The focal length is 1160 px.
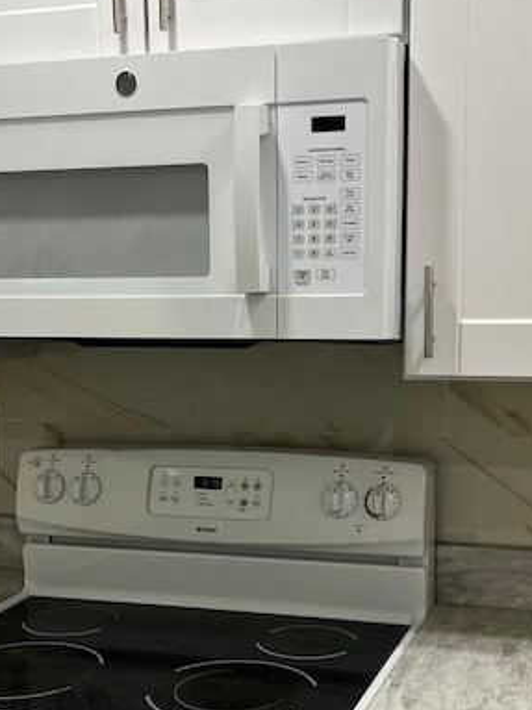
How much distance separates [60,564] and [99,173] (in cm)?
74

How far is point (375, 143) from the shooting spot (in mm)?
1572

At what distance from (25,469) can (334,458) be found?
57cm

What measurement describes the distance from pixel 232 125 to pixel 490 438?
0.68 m

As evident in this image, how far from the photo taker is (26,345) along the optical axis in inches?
83.3

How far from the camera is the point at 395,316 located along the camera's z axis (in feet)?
5.26

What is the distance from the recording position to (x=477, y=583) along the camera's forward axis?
192cm

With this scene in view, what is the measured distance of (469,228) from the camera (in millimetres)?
1603

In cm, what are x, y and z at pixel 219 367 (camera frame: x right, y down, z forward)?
(-8, 3, 206)

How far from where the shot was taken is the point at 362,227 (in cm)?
158

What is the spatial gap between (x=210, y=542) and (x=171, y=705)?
468mm

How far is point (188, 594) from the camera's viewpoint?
199 cm

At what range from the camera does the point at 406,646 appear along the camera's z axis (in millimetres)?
1743

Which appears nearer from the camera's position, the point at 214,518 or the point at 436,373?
the point at 436,373

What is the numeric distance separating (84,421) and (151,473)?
0.70 ft

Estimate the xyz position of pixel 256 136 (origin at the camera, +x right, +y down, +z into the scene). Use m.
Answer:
(-0.01, -0.28, 1.57)

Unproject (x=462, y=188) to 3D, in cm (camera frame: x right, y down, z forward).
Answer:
(26, -22, 160)

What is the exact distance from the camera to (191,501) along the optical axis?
197 centimetres

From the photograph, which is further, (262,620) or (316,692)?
(262,620)

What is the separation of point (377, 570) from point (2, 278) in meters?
0.75

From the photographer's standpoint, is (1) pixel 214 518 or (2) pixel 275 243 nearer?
(2) pixel 275 243
